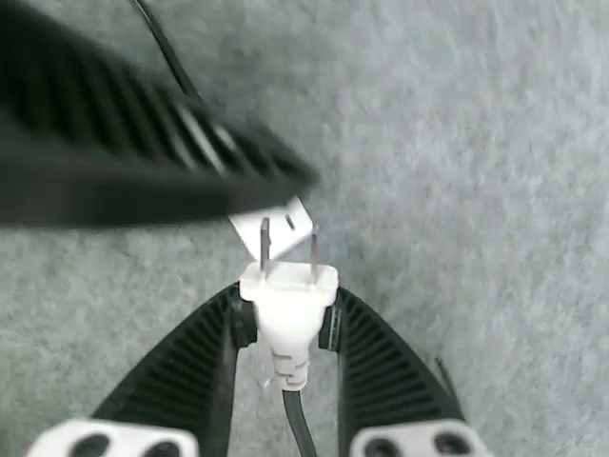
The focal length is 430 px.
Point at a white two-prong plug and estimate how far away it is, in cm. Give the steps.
Location: (290, 294)
Edges: (240, 288), (322, 317)
Span in pixels = √((322 − 240)² + (317 − 288)²) = 87 px
True span ≈ 2.4 cm
Distance = focal length × true span / span in pixels = 430 × 2.4 / 87 = 11.9 cm
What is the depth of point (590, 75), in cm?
23.6
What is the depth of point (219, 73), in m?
0.185
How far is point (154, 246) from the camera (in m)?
0.190
